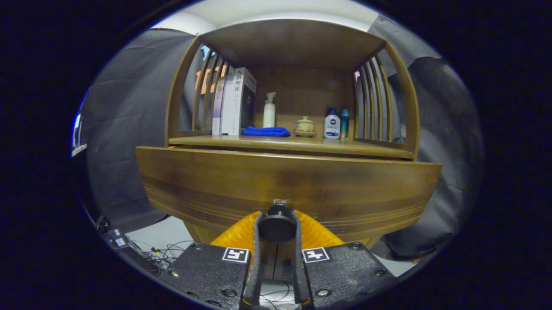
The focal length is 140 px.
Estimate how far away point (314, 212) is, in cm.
14.2
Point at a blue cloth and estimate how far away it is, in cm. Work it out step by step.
Pixel: (274, 131)
Opposite edges: (244, 130), (290, 132)
Span in pixels = √((290 − 244)² + (132 − 130)²) = 46 px
Actual span ≈ 14.2 cm
Distance from the camera = focal length × actual span / span in pixels = 140 × 14.2 / 46 = 43.2 cm
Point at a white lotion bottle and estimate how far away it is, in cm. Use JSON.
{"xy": [269, 114], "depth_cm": 50.3}
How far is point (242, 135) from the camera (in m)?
0.400
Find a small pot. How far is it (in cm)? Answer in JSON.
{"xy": [303, 124], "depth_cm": 46.5}
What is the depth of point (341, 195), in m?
0.137
